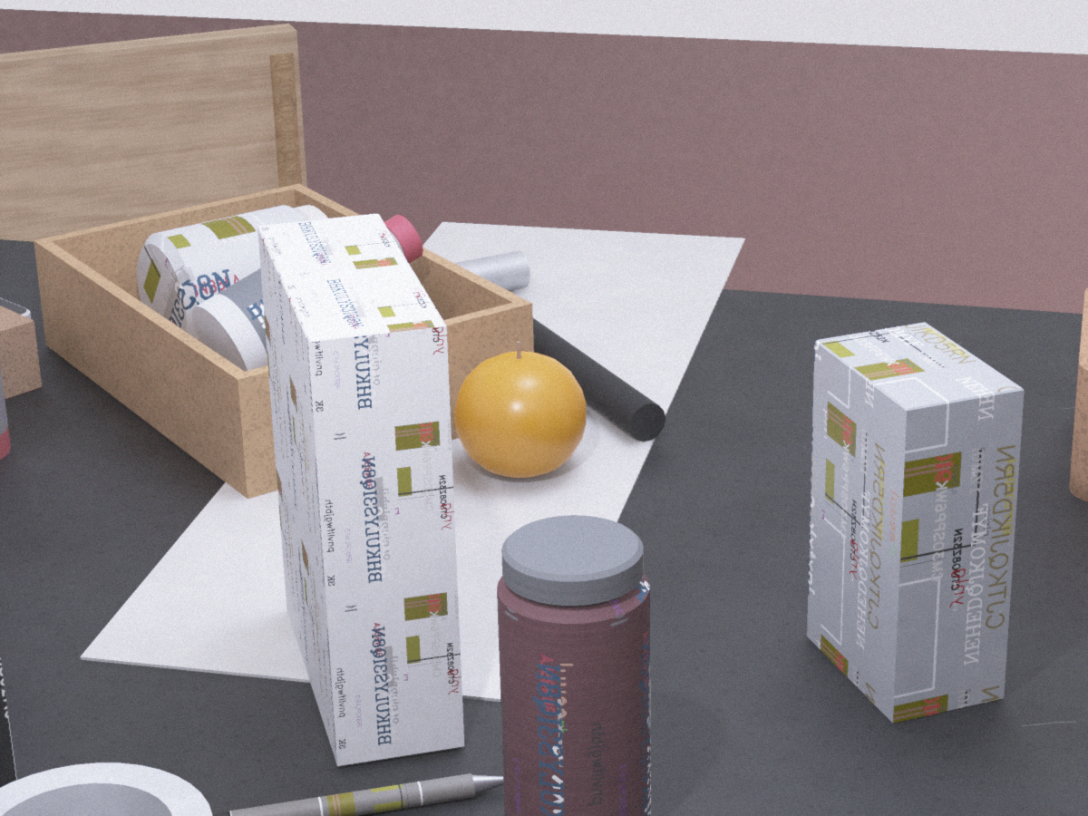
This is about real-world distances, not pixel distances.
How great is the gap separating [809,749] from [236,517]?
0.39m

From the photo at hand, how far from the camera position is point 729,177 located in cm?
484.7

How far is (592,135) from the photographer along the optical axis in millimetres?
5152

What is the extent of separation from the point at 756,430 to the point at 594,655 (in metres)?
0.48

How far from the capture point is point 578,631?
0.93 m

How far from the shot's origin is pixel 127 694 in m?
1.12

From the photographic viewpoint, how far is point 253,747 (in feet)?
3.52

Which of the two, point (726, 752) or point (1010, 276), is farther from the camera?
point (1010, 276)

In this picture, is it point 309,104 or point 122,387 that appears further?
point 309,104

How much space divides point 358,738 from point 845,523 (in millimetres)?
253

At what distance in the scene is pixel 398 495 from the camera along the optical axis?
100.7cm

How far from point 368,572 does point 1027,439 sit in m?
0.52

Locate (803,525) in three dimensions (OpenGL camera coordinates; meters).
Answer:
(0.145, -0.066, -1.274)

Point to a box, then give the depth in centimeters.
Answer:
(364, 485), 100.1 centimeters

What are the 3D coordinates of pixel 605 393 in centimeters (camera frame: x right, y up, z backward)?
(3.7, 0.9, -139.6)

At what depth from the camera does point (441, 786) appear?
1021 millimetres

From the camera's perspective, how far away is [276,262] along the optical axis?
41.68 inches
